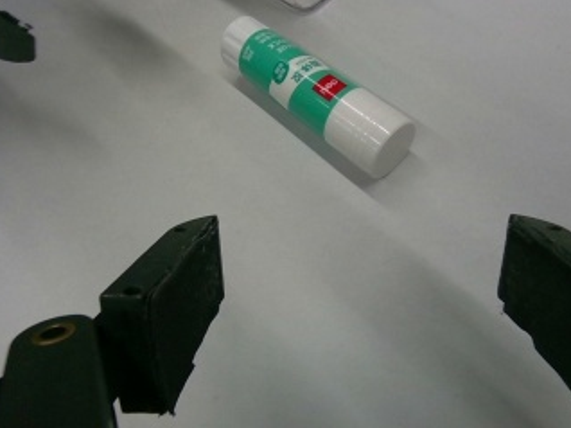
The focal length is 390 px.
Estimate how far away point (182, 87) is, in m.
0.197
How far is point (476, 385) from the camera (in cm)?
12.3
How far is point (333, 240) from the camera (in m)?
0.151
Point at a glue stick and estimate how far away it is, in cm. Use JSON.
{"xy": [361, 126], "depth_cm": 14.4}
